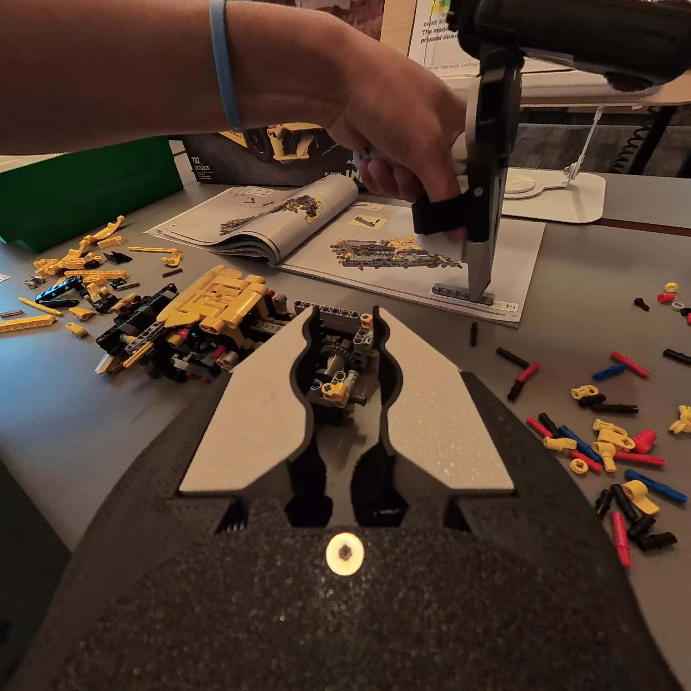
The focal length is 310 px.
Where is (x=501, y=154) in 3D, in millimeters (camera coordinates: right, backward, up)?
(99, -190, 121)

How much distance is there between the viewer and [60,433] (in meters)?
0.23

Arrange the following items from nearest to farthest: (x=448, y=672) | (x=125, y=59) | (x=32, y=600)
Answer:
(x=448, y=672) → (x=32, y=600) → (x=125, y=59)

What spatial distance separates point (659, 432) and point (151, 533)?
0.840ft

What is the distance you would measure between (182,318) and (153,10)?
0.17 metres

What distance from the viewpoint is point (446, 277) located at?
309 millimetres

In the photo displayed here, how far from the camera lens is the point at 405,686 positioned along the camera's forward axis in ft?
0.12

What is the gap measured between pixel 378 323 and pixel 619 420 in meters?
0.18

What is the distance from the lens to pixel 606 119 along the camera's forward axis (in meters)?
2.74

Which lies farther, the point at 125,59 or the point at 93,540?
the point at 125,59

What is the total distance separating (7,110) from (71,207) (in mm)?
377

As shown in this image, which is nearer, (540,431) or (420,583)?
(420,583)

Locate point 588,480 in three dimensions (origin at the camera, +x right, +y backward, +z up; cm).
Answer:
(13.4, -16.8, -7.4)

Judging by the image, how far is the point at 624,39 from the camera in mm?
149

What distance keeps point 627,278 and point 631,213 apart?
14.8 centimetres

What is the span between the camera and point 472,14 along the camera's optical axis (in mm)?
174

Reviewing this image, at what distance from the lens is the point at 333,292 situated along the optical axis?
0.32 metres

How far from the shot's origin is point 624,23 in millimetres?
147

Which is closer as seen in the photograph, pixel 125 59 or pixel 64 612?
pixel 64 612

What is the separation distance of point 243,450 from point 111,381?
25.8 cm

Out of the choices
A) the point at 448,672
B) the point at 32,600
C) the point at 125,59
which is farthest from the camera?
the point at 125,59

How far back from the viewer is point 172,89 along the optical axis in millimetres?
184

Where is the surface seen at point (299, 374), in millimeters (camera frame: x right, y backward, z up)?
(-15, -97, -9)
